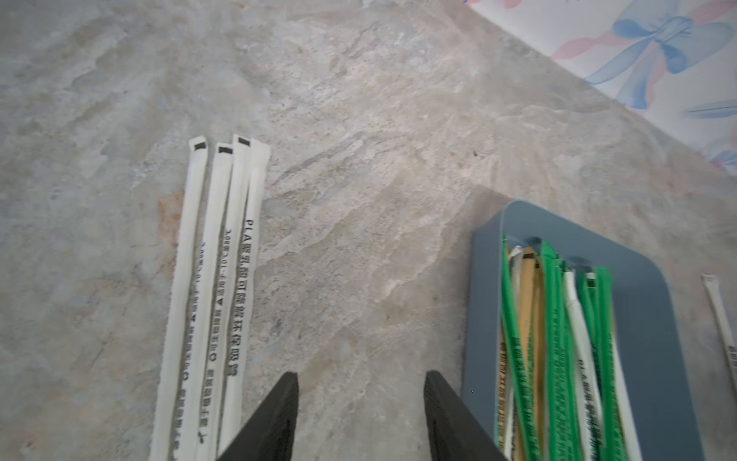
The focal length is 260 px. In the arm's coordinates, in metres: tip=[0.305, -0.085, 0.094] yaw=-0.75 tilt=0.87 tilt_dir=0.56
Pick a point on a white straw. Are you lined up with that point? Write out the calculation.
White straw: at (198, 145)
Spot straight below the gripper: (325, 362)
Error right in the picture ≈ -0.099 m
Error up in the picture ≈ 0.134 m
Picture right, in the arm's axes = (cos(yaw), sin(yaw)) = (cos(-0.75), sin(-0.75)) = (0.732, -0.682)
Picture up, in the arm's axes = (-sin(yaw), cos(yaw)) = (0.682, 0.732)
Move = error right · picture right + error up · picture up = -0.099 · (0.732, -0.682) + 0.134 · (0.682, 0.732) = (0.019, 0.166) m
New position = tip + move = (0.305, -0.085) + (0.019, 0.166) = (0.324, 0.081) m
Length of the move = √(0.019² + 0.166²) = 0.167 m
Lined up (within 0.02 m)? 0.167 ≥ 0.02, so no
